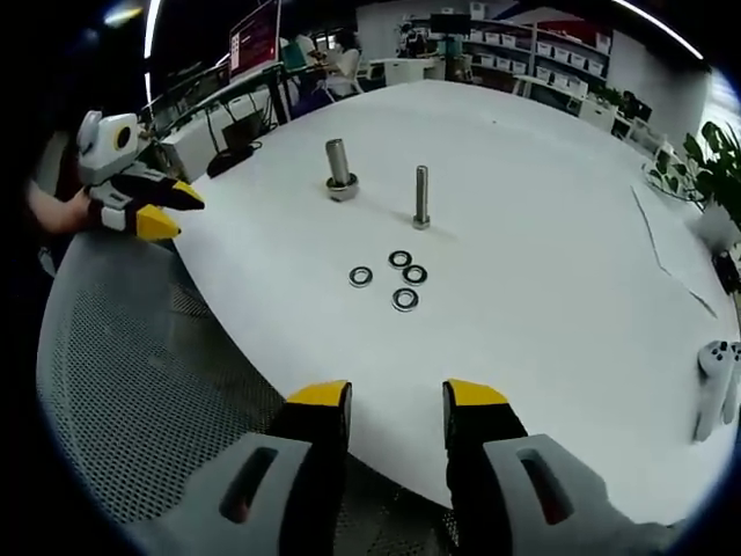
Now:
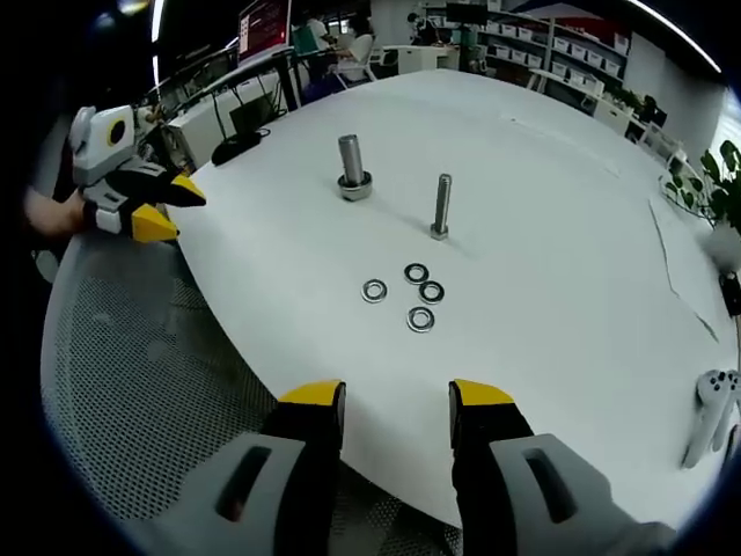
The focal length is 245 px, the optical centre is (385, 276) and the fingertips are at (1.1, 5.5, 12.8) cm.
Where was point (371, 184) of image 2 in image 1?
[357, 184]
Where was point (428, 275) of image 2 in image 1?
[412, 260]
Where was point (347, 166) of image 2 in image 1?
[334, 168]
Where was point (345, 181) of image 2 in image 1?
[333, 182]
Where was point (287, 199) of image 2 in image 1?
[279, 203]
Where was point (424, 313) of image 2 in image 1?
[408, 293]
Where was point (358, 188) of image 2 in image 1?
[345, 188]
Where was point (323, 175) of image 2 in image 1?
[312, 179]
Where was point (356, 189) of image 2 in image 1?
[342, 189]
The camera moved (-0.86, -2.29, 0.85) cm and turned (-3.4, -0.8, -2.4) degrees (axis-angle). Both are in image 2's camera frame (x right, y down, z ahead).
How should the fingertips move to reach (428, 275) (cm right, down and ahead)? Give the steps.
In image 1: (412, 260)
Lens distortion: small
With the camera's turn undone = (412, 260) rotated by (3.4, 0.8, 2.4) degrees = (417, 247)
Disparity in y = 247 - 275 = -28 px
Pixels from centre = 247 - 276 = -29 px
Depth = (focal length * move down - pixels from centre * move ahead) / disparity = (245 * (-2.29) - (-29) * 0.85) / (-28) = (-561.05 - (-24.65)) / (-28) = -536.4 / (-28) = 19.2 cm
Right of the camera = (x - centre x) * depth / focal length = (428 - 385) * 19.2 / 245 = 3.4 cm
Down from the camera = (y - centre y) * depth / focal length = (275 - 276) * 19.2 / 245 = -0.1 cm
Offset = (right, down, depth) - fingertips = (3.4, -0.1, 19.2) - (1.1, 5.5, 12.8) = (2.3, -5.6, 6.4) cm
Between the fingers? no
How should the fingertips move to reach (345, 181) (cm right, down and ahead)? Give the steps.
In image 1: (333, 182)
Lens distortion: too large to triangulate
Estimated depth ≈ 23.8 cm
Right of the camera ≈ -4.1 cm
Down from the camera ≈ -9.8 cm
Offset = (right, down, depth) - fingertips = (-4.1, -9.8, 23.8) - (1.1, 5.5, 12.8) = (-5.2, -15.3, 11.0) cm
Between the fingers? no
